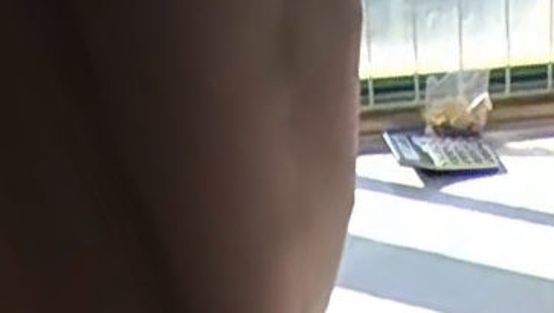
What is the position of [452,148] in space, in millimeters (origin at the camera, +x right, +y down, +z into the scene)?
(182, -8, 1136)

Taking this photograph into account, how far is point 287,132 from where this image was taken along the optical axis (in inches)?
18.37

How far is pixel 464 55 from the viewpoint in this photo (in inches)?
47.36

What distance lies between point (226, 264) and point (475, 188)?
0.635m

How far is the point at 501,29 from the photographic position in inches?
47.97

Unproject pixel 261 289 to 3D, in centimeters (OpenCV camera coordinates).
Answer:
(-0.7, 6.0, 49.9)

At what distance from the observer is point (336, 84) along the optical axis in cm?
46.9

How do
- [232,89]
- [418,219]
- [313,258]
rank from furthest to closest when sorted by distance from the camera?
[418,219] → [313,258] → [232,89]

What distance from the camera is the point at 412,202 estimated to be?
3.475 ft

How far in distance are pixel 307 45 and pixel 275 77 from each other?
0.062 ft

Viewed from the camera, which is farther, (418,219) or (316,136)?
(418,219)

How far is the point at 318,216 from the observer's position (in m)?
0.496

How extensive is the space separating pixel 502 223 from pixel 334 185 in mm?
624

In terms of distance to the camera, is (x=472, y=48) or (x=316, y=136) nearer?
(x=316, y=136)

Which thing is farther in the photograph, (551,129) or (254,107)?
(551,129)

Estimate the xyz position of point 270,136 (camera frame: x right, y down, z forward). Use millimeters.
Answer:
(-3, -8, 466)

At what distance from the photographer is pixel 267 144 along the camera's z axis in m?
0.466

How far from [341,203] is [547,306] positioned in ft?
1.378

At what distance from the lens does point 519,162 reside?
3.629ft

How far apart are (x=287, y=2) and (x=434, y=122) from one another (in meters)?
0.736

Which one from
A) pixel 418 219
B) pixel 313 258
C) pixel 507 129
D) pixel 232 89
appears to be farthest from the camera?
pixel 507 129

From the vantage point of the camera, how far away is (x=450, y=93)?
3.812 ft

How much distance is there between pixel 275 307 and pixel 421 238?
572 mm
